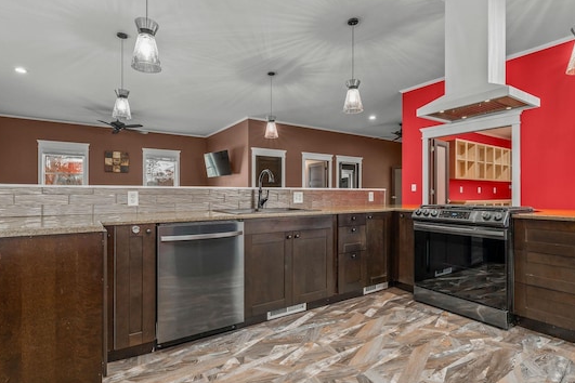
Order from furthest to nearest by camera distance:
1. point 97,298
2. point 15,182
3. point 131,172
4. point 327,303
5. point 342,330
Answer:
1. point 131,172
2. point 15,182
3. point 327,303
4. point 342,330
5. point 97,298

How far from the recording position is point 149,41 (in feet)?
6.21

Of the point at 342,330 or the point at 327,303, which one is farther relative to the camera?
the point at 327,303

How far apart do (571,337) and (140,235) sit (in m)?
3.12

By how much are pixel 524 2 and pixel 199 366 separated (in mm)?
3626

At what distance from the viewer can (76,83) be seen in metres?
4.43

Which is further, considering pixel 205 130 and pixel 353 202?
pixel 205 130

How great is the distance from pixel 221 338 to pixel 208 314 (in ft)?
0.72

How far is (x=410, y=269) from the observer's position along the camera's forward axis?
11.0 ft

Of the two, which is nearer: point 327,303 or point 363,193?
point 327,303

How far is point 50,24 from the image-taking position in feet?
9.14

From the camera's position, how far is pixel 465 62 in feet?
8.36

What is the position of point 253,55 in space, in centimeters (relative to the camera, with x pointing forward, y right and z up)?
(354, -39, 154)

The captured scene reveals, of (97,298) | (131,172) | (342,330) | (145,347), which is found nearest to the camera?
(97,298)

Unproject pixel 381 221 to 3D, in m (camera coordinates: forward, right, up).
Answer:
(3.43, 1.02, -0.33)

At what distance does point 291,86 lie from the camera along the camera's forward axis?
15.0 ft

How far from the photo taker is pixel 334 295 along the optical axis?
3.04 metres

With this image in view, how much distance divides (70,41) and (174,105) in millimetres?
2496

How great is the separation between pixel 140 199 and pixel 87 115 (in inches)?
197

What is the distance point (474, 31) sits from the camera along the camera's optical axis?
2.46 m

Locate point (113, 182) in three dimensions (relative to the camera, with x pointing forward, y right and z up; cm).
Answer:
(740, -423, 22)

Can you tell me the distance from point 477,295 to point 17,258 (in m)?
3.18

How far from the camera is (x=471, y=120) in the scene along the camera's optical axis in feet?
11.4
